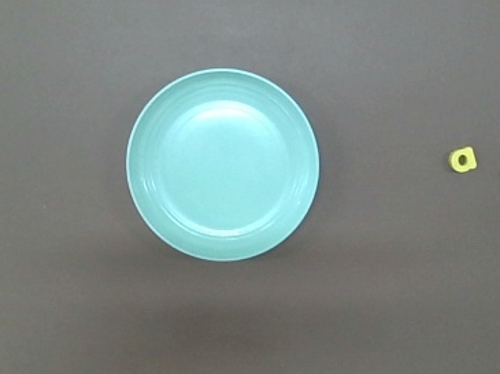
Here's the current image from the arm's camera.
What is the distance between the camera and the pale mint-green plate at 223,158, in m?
The pale mint-green plate at 223,158 sits about 0.56 m away.
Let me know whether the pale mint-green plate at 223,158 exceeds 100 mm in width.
Yes
